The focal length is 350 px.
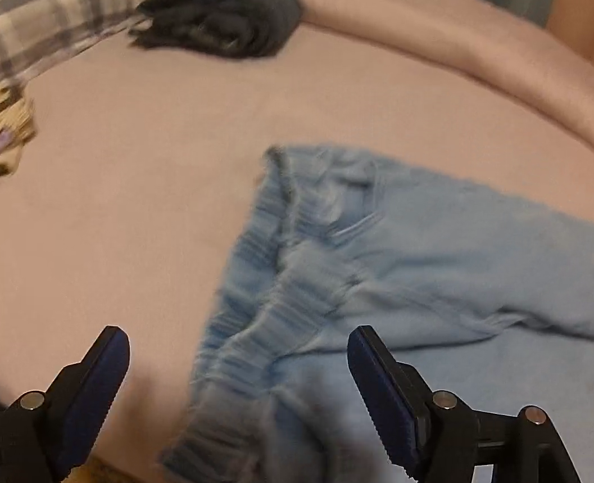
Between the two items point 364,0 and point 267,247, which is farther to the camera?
point 364,0

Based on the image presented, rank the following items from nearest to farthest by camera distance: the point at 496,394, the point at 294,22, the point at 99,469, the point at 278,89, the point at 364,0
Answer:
the point at 99,469
the point at 496,394
the point at 278,89
the point at 294,22
the point at 364,0

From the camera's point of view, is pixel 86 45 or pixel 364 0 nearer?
pixel 86 45

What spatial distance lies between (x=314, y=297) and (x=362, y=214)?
97mm

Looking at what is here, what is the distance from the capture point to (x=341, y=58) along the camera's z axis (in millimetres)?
496

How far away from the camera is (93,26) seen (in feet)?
1.386

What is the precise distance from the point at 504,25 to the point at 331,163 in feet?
3.529

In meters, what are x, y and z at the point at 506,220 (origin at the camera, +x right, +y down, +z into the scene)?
(0.201, -0.019, 0.287)

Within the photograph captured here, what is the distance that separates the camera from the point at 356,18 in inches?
20.99

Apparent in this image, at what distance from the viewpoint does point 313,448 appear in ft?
0.515

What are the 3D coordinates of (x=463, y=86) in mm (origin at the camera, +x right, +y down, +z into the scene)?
(310, -271, 532)

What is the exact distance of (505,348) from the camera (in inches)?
8.32

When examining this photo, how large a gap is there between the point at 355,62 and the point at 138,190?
410mm

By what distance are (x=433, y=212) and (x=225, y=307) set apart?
0.625ft

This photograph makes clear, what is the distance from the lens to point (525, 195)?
357 mm

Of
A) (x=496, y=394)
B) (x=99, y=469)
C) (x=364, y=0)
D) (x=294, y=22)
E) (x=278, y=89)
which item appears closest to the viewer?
(x=99, y=469)

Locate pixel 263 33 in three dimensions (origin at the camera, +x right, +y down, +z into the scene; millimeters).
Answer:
(-36, -278, 405)

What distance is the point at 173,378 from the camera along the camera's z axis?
0.173 m

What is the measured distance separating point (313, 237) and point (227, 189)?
9.4 centimetres

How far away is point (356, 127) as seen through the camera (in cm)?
36.3

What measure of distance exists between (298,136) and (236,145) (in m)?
0.064

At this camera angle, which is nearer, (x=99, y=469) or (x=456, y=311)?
(x=99, y=469)

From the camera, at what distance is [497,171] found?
0.373m
